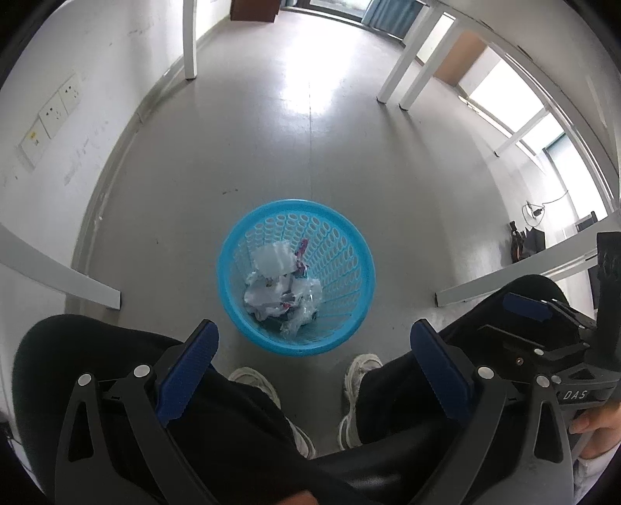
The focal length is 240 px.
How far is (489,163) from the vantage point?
124.5 centimetres

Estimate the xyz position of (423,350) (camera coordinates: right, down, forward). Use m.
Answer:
(0.053, 0.044, 0.099)

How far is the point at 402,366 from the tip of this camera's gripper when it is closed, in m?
0.347

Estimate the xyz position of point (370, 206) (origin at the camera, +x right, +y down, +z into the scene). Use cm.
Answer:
(19.4, -17.4, 77.7)

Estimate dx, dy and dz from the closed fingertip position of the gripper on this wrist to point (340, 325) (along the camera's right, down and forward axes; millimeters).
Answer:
(48, 83, 274)

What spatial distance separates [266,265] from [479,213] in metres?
1.068

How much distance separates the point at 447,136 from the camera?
115.2 cm

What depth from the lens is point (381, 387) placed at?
404 millimetres

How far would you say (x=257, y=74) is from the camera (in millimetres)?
909

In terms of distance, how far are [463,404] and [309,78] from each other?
4.438 ft

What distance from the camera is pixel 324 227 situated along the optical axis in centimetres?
46.3

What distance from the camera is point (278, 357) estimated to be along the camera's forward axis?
546mm

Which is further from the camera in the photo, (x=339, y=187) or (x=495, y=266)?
(x=495, y=266)

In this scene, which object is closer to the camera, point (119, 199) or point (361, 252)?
point (361, 252)

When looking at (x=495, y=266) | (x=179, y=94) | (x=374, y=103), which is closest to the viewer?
(x=179, y=94)

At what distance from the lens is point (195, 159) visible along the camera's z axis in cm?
66.7

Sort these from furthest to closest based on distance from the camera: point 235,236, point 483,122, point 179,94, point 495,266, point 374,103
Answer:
point 483,122, point 374,103, point 495,266, point 179,94, point 235,236

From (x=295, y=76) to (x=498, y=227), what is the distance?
134.0 centimetres

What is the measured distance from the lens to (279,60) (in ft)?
3.300

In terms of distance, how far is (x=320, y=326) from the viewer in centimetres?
48.6

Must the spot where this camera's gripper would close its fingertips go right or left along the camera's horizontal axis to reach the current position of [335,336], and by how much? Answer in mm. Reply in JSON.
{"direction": "right", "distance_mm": 35}

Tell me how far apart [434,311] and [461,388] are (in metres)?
0.744

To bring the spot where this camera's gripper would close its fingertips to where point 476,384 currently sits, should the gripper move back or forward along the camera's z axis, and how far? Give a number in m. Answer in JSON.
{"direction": "back", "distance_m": 0.069}

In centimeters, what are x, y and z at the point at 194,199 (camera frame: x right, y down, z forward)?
(-34.8, -16.9, 62.3)

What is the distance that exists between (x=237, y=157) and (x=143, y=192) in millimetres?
331

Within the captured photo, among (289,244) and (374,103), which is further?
(374,103)

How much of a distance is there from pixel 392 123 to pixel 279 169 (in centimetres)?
68.7
